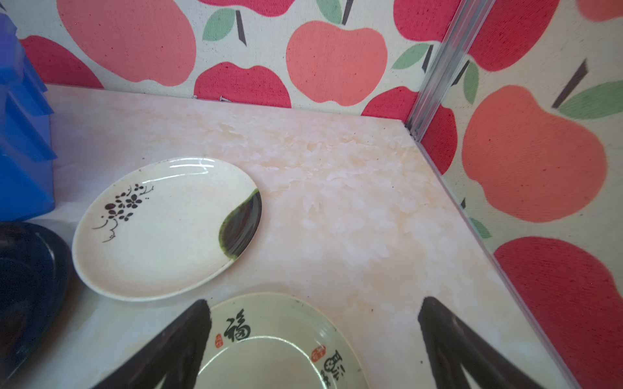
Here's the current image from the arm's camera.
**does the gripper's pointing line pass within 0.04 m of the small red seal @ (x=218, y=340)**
no

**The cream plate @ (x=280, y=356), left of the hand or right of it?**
left

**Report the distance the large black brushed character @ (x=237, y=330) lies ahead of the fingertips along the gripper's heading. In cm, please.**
3.8 cm

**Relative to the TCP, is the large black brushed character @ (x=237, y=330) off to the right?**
no

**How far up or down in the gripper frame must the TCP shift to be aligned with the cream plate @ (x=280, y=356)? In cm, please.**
down: 8.6 cm

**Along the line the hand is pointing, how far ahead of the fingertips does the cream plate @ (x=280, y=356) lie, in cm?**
2.7 cm

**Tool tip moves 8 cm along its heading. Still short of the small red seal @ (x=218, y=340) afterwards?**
no

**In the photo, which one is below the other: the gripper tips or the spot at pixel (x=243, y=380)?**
the spot at pixel (x=243, y=380)

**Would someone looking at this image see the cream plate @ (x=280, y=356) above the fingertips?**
no

